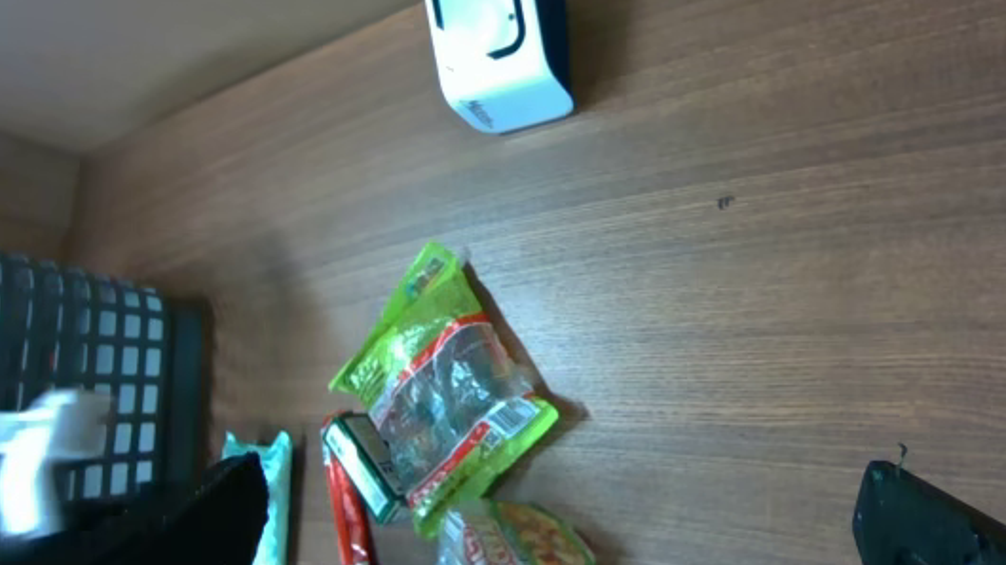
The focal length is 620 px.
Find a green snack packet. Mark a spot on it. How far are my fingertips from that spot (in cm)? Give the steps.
Where the fingertips would meet: pixel (558, 489), depth ≈ 9.5 cm
Green snack packet: pixel (458, 414), depth ≈ 41.9 cm
Ahead = object depth − fingertip depth = 41.9 − 9.5 = 32.4 cm
Right of the fingertips ≈ -6.9 cm
Down from the fingertips ≈ 6.8 cm
Straight-line distance = √(ahead² + right² + down²) = √(32.4² + (-6.9)² + 6.8²) = 33.8 cm
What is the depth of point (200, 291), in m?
0.68
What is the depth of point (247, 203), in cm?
65.8
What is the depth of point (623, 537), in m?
0.38
